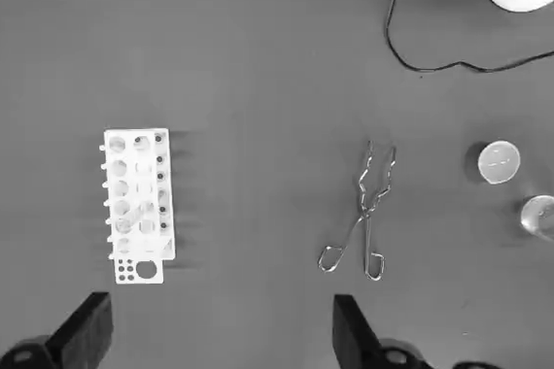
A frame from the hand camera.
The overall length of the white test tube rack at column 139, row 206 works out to 221 mm.
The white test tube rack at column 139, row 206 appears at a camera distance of 534 mm.
